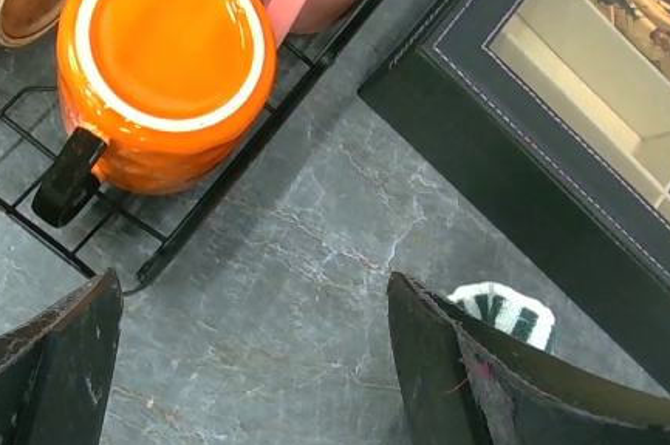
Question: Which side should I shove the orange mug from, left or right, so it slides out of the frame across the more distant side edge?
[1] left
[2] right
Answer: [1]

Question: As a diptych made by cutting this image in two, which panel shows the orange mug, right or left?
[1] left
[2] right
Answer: [1]

